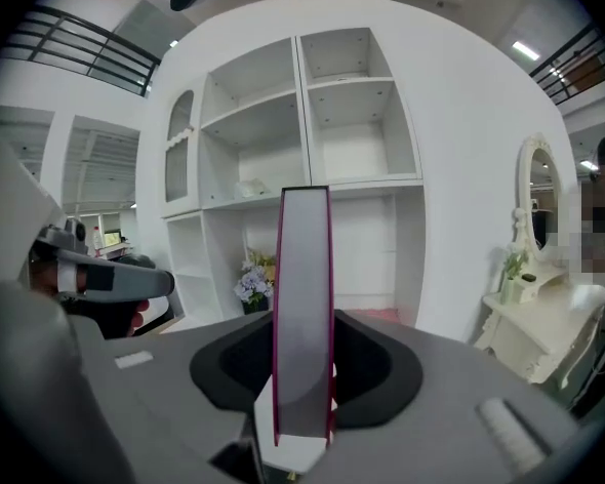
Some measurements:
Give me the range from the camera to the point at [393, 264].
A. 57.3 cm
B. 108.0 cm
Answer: A.
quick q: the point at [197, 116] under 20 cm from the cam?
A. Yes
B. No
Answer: B.
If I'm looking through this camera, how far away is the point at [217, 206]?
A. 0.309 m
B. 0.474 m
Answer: B.
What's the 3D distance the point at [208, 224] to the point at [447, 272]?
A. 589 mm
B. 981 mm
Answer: B.
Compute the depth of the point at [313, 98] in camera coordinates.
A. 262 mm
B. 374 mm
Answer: B.
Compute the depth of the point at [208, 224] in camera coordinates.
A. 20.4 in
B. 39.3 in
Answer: A.
